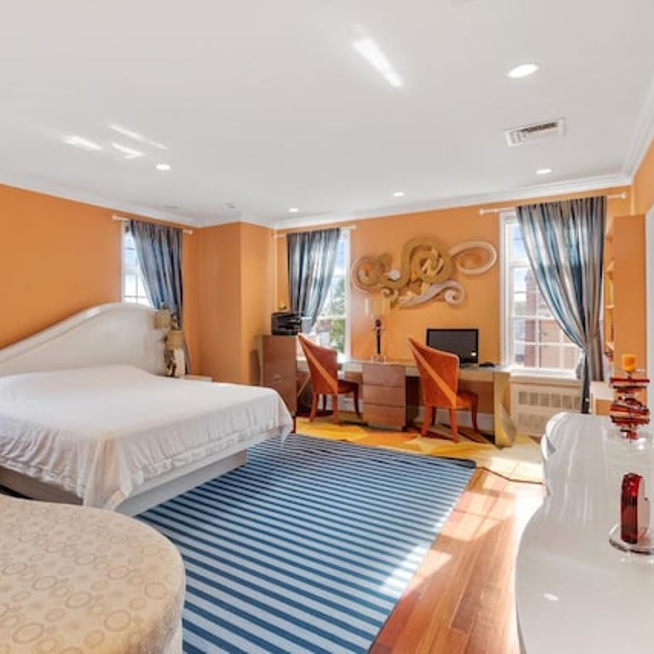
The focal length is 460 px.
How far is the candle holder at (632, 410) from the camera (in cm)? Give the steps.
Opposite edges: (630, 373), (630, 439)
Actual span ≈ 27.3 cm
Apparent span = 439 − 373 = 66 px
Depth = focal length × actual span ÷ apparent span = 460 × 27.3 ÷ 66 = 190.3 cm
